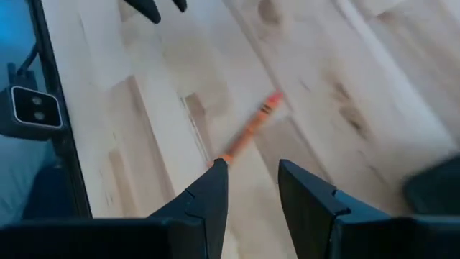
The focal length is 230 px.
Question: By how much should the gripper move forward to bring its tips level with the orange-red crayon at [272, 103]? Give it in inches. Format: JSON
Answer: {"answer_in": 4.3}

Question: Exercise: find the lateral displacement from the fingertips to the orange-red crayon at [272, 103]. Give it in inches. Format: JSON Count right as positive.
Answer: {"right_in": 0.9}

